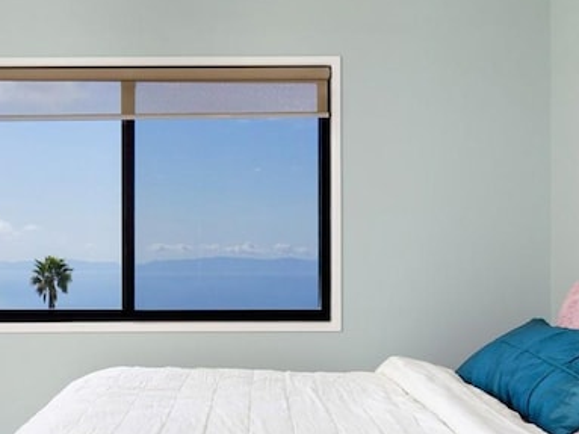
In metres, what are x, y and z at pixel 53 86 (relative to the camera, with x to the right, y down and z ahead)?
(-1.06, -0.58, 2.92)

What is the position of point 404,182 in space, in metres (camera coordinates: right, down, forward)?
(0.49, -0.15, 2.98)

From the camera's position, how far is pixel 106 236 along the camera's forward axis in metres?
3.02

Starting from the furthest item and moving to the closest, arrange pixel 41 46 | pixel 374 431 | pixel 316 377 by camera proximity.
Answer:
pixel 41 46
pixel 316 377
pixel 374 431

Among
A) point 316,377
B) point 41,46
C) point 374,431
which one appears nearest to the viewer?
point 374,431

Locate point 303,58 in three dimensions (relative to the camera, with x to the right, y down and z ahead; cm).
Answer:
(5, -69, 294)

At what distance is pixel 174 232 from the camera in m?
3.09

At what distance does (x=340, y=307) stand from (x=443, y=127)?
35.4 inches

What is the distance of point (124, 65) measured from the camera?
2.87m

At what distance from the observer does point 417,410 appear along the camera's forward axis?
1.97 metres

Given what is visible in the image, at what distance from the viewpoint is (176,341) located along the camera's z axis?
113 inches

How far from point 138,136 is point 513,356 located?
6.03ft

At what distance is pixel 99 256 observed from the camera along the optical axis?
302 cm

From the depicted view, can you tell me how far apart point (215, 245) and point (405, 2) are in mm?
1366

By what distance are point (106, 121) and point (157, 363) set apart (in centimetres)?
112

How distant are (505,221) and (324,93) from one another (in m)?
0.97

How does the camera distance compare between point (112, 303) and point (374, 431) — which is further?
point (112, 303)

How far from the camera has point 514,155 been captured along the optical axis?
303 cm

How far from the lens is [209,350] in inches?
114

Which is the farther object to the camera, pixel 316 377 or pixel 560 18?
pixel 560 18

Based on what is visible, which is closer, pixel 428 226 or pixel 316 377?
pixel 316 377

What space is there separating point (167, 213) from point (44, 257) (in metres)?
0.61

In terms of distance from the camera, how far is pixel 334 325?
115 inches
